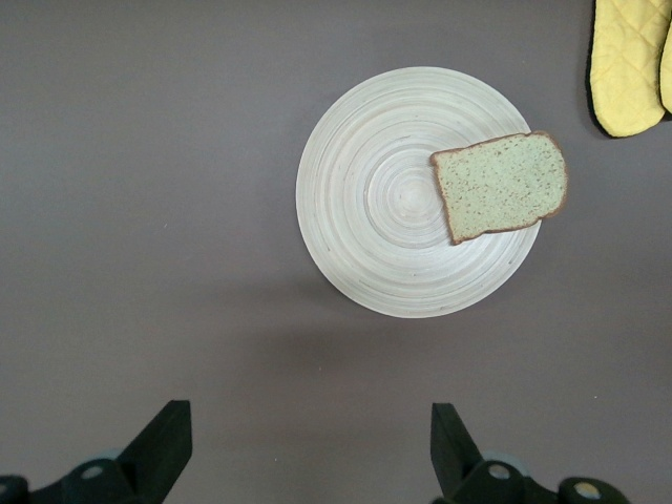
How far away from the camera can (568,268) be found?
53.9 cm

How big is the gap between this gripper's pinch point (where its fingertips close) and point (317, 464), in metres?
0.474

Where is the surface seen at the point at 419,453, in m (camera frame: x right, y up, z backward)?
(0.114, -0.279, -0.575)

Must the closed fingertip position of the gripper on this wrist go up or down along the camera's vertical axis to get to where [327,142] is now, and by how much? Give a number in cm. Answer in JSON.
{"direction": "up", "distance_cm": 20.0}

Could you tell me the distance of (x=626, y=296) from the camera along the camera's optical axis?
0.543m

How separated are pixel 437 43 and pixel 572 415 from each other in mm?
535

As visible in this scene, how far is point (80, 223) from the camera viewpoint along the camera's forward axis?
20.65 inches

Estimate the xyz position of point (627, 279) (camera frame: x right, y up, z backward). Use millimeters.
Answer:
(386, -31, -540)

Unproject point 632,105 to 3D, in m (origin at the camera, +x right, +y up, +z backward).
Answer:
(0.359, 0.185, -0.493)

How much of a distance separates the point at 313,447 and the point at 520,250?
0.387 meters

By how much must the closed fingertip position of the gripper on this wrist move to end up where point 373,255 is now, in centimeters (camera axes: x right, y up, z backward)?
(5.3, 6.3, -35.5)

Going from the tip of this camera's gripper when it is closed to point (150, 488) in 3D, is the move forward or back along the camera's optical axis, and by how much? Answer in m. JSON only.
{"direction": "back", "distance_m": 0.046}

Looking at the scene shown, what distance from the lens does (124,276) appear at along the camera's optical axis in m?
0.535

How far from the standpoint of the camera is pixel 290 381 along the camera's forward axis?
55.8cm

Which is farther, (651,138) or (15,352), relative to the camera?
(15,352)

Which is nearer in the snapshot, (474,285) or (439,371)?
(474,285)

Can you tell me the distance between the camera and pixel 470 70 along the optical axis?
0.506m

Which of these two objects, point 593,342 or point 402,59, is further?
point 593,342

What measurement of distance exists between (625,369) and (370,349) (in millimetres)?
356

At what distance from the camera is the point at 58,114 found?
505mm

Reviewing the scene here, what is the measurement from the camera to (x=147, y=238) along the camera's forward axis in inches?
20.80

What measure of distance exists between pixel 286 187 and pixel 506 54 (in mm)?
322

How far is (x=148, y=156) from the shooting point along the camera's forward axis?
1.684ft

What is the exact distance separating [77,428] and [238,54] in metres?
0.553

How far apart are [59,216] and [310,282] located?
0.337 metres
